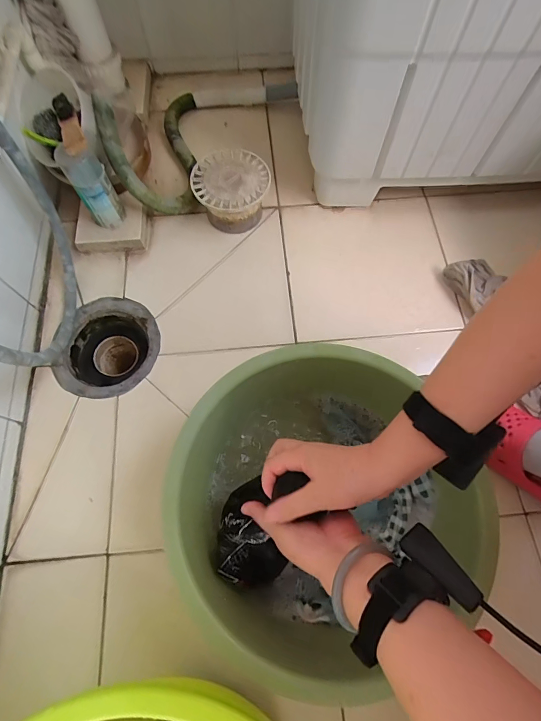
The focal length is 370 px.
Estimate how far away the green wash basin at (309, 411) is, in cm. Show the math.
Endpoints: (325, 342), (327, 704)
Physical size ≈ 47.6 cm
Size in the image = sqrt((327 - 325)^2 + (704 - 342)^2) = 362 px
Depth = focal length * physical size / size in the image = 370 * 47.6 / 362 = 48.7 cm
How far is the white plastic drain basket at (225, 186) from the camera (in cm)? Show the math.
Endpoints: (230, 149), (230, 233)
Physical size ≈ 15.9 cm
Size in the image = 233 - 149 = 84 px
Depth = focal length * physical size / size in the image = 370 * 15.9 / 84 = 70.0 cm
